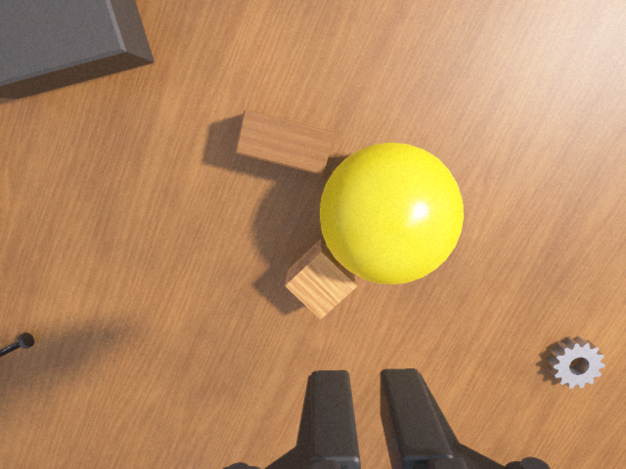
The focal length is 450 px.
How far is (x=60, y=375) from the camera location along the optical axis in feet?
0.954

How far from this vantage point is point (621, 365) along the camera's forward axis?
28.9 cm

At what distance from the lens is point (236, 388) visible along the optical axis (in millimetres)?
293

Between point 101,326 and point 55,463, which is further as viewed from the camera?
point 55,463

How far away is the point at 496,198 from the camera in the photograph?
263 mm

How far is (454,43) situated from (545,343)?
0.626 feet

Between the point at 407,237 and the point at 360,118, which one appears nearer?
the point at 407,237

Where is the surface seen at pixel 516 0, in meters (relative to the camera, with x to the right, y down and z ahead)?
(0.107, -0.123, 0.237)

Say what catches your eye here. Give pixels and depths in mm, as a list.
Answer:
- gear (579,370): 283 mm
- ball (391,213): 193 mm
- bolt (22,342): 275 mm
- cube (320,279): 245 mm
- block (284,142): 226 mm

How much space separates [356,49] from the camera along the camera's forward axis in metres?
0.243

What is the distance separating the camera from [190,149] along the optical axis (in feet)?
0.840

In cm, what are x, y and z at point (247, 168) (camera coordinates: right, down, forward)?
(-3.7, -3.8, 25.9)

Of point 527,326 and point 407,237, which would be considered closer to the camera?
point 407,237

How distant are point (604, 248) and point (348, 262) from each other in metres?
0.168

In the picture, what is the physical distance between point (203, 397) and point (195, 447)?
3.9cm

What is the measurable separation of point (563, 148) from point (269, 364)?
219 mm

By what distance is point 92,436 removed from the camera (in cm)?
30.2

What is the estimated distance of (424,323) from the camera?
0.924 ft
